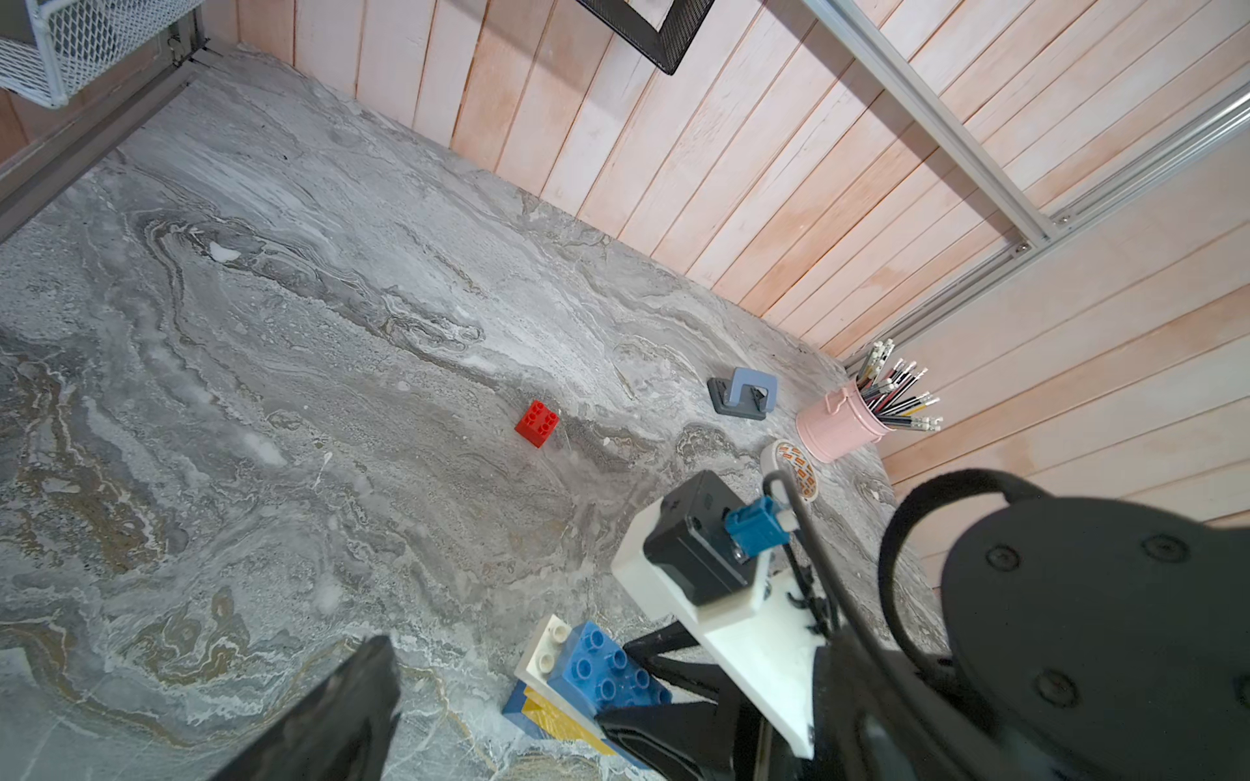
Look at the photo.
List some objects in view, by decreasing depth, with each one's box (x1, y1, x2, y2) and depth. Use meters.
- pink pencil cup: [796, 383, 891, 463]; 0.660 m
- black frame: [578, 0, 714, 75]; 0.436 m
- red toy brick: [516, 400, 559, 448]; 0.435 m

